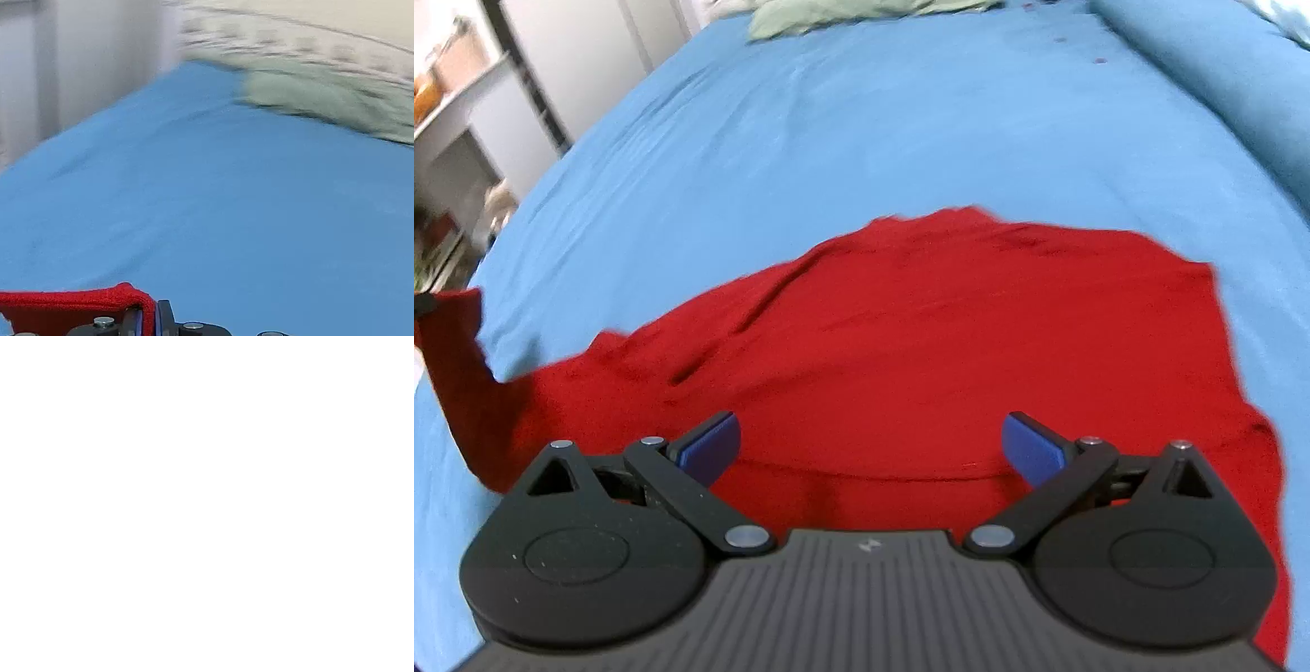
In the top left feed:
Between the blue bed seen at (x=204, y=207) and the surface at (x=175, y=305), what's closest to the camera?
The surface at (x=175, y=305), I think.
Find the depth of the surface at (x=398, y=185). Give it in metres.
0.758 metres from the camera.
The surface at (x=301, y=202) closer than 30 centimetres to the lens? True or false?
False
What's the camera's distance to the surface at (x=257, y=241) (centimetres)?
Depth: 49.2 centimetres.
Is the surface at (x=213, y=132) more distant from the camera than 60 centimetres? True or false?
True
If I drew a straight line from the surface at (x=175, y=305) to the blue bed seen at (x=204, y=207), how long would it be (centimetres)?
About 20.4 centimetres.
